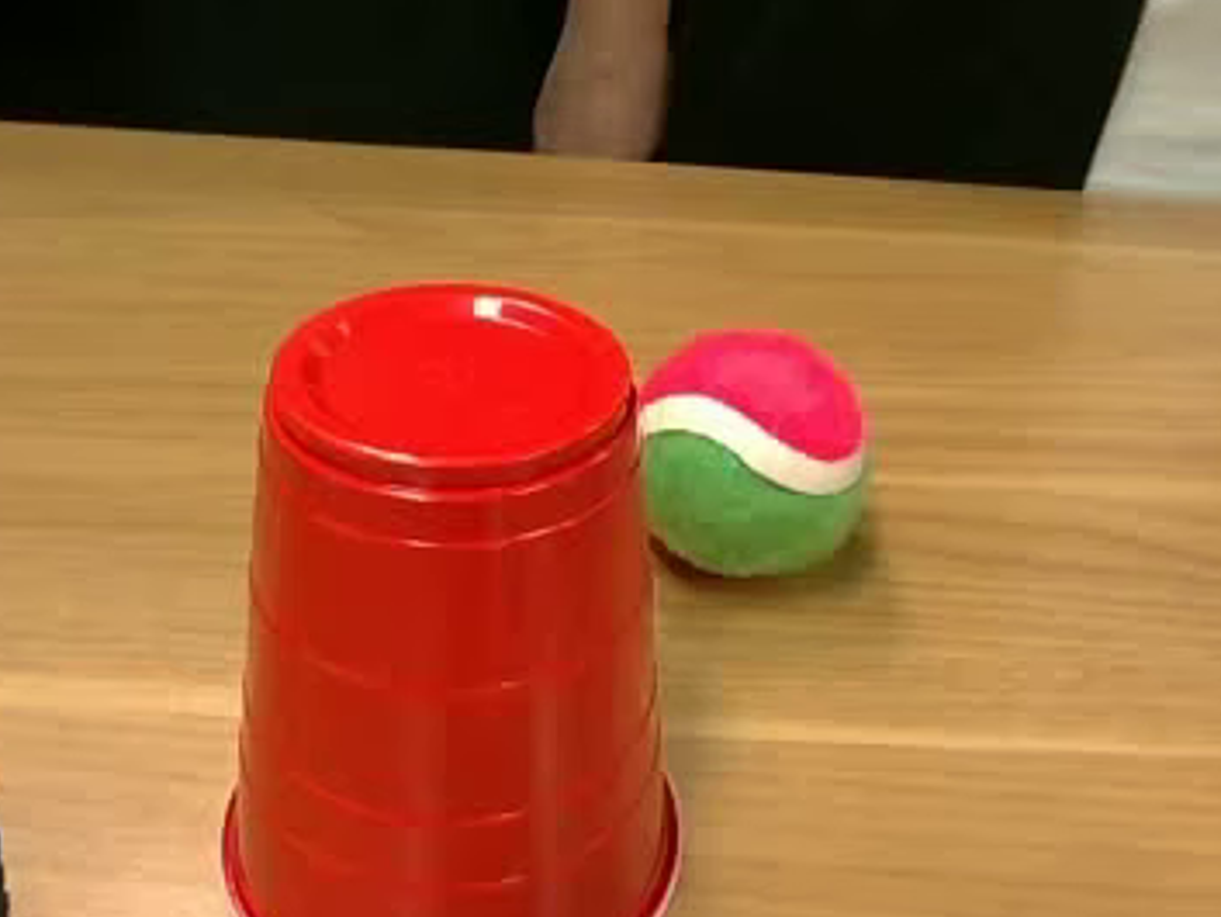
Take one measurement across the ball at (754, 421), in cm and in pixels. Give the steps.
True span ≈ 6.1 cm
Edge pixels: (754, 333), (754, 576)
Span in the image = 576 − 333 = 243 px
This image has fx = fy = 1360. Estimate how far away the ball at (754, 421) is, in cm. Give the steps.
Depth = focal length × true span / span in the image = 1360 × 6.1 / 243 = 34.1 cm
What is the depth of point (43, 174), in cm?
56.4
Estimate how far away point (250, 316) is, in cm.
47.2
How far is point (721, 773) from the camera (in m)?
0.304
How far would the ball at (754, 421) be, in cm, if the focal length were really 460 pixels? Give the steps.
Depth = focal length × true span / span in the image = 460 × 6.1 / 243 = 11.5 cm
